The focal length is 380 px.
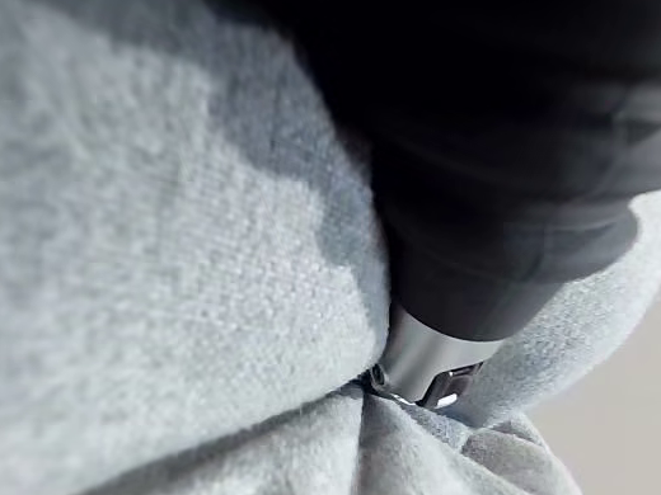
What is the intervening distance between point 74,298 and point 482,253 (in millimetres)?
60

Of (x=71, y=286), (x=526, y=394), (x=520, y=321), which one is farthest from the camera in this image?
(x=526, y=394)

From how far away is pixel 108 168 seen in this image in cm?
5.0

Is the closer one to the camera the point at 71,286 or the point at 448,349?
the point at 71,286

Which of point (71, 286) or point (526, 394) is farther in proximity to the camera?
point (526, 394)

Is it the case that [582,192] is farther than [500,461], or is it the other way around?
[500,461]

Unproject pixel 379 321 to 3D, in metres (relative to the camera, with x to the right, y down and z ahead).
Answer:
(0.009, 0.014, 0.072)

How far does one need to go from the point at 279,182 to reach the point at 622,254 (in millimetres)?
61

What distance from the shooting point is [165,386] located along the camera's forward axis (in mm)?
59

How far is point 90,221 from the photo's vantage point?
1.96 inches

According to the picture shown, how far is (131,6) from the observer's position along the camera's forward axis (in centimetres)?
4.8

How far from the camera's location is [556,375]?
0.302ft

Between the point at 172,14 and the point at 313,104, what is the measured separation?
2.3 centimetres

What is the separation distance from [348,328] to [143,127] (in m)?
0.04

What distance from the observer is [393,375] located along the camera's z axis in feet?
0.28

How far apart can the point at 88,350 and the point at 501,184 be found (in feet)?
0.20

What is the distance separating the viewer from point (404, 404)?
9.1 cm

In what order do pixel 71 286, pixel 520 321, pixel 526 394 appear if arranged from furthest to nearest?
pixel 526 394, pixel 520 321, pixel 71 286

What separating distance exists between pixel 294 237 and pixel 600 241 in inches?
2.04

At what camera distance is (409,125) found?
59 millimetres

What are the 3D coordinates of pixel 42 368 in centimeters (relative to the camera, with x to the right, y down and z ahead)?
(-3.5, 1.5, 4.9)

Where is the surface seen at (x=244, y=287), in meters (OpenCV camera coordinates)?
(-0.014, 0.006, 0.063)

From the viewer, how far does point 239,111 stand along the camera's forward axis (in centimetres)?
5.7
